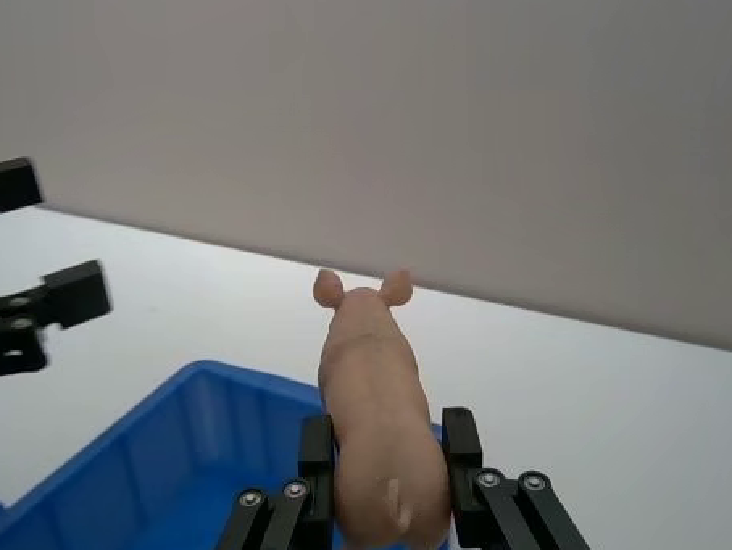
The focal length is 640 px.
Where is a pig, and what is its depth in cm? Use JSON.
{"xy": [392, 495], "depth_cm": 14.4}
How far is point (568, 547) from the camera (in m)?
0.122
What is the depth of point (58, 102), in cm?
70.9
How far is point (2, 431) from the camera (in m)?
0.442
